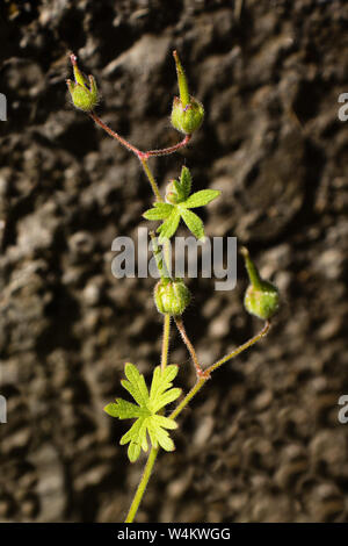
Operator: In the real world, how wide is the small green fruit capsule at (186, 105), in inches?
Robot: 0.2 inches.
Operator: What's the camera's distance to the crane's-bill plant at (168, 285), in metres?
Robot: 0.123 metres.
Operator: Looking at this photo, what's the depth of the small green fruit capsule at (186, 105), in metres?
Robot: 0.119 metres.
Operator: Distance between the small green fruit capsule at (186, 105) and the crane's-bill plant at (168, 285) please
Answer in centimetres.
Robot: 3.0 centimetres.
